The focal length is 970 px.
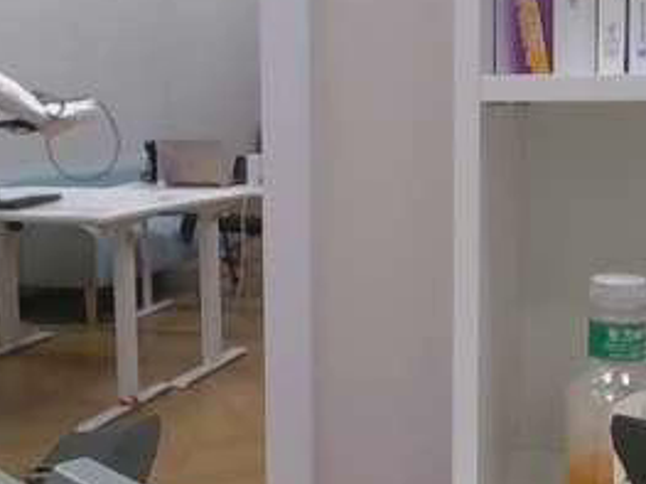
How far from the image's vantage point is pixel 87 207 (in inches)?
134.13

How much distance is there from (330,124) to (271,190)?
0.291ft

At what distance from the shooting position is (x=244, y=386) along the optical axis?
3678mm

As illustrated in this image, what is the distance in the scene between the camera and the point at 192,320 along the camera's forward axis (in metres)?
4.709

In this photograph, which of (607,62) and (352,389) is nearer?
(607,62)

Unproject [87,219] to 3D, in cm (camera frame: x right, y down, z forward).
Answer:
(-77.8, -7.6, 318.9)

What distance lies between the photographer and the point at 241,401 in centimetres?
351.5

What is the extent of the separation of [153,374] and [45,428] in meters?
0.707

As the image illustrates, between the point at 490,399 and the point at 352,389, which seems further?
the point at 352,389

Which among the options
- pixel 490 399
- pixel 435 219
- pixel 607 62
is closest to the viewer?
pixel 607 62

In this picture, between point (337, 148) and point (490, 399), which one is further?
point (337, 148)

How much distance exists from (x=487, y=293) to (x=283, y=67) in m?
0.353

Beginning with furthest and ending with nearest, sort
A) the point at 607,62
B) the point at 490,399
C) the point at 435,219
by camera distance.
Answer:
the point at 435,219 > the point at 490,399 > the point at 607,62

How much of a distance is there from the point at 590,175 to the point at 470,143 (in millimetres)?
250

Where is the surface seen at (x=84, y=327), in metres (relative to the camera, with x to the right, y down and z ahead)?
(-1.122, 0.401, 4.569)

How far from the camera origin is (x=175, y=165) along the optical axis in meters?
4.746

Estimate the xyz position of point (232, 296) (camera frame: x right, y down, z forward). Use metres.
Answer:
(-0.491, 0.287, 5.230)

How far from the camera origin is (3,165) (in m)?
4.557

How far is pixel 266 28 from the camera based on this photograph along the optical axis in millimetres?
944

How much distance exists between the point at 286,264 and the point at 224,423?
7.890 feet

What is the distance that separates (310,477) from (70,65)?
15.406 feet

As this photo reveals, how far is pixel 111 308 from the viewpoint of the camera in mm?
4928

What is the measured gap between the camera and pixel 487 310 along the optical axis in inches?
28.11
